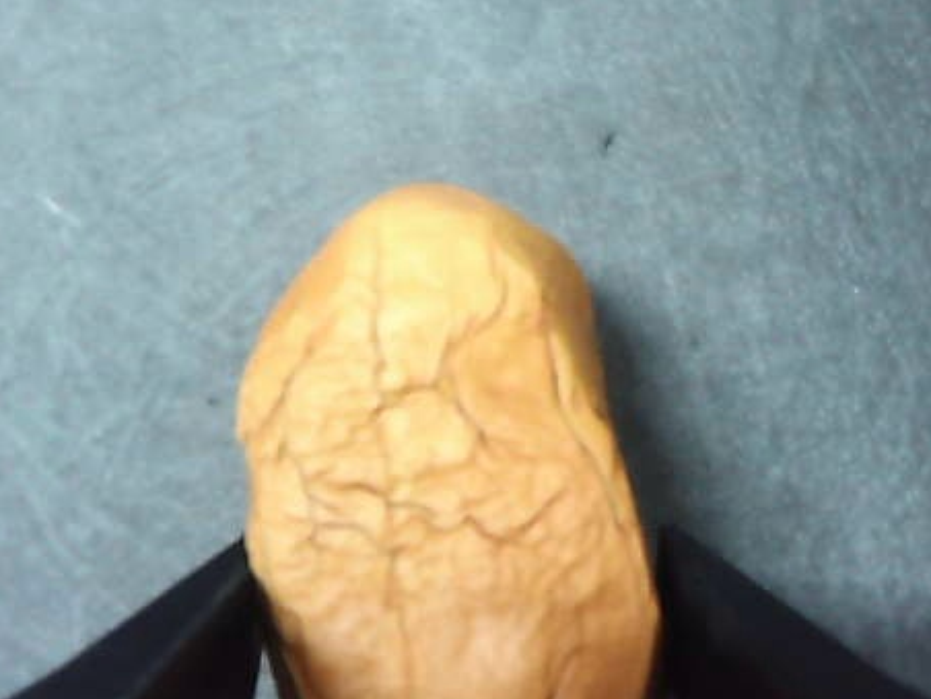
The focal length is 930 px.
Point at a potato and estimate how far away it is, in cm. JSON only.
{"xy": [443, 530], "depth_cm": 9.9}
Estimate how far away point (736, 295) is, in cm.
15.7
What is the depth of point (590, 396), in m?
0.107
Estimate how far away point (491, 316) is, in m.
0.107
